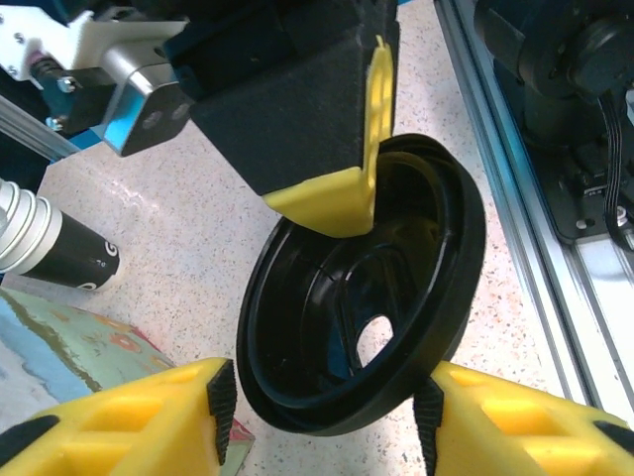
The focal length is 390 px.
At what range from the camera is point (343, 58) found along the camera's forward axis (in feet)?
0.317

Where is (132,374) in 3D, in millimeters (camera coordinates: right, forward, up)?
(-139, 287, -103)

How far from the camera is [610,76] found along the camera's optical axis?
211 millimetres

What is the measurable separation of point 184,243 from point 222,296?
9.8cm

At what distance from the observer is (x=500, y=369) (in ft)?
0.840

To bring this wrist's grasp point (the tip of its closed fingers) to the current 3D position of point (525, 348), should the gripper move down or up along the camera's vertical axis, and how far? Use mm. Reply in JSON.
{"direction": "down", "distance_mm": 40}

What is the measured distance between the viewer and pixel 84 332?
1.010 feet

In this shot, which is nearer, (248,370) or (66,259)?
(248,370)

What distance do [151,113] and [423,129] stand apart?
28.1 centimetres

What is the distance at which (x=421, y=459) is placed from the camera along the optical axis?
9.98 inches

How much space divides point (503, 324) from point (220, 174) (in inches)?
13.94

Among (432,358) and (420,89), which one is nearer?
(432,358)

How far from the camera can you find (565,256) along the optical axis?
0.886 ft

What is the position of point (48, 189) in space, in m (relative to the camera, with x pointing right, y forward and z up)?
(-0.470, 0.667, 0.083)

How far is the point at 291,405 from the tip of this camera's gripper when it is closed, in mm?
10

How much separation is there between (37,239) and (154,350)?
16.4 centimetres

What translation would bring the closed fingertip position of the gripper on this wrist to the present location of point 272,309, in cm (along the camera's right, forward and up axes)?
(-1.6, 4.0, 0.9)

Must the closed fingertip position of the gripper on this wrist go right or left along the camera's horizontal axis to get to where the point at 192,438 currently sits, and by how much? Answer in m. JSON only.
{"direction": "left", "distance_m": 0.024}

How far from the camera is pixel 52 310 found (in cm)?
31.5

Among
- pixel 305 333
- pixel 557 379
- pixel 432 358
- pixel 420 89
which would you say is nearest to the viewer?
pixel 432 358

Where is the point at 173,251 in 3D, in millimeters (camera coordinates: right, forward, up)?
(-168, 451, -16)

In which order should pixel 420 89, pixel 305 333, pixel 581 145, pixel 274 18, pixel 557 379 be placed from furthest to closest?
pixel 420 89 > pixel 581 145 > pixel 557 379 > pixel 305 333 > pixel 274 18

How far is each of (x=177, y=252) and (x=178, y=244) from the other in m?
0.011

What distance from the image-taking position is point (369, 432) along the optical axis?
10.82 inches

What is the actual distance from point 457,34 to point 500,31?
0.700ft

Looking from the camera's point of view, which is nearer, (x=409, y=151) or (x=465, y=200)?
(x=465, y=200)

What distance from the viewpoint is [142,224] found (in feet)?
1.648
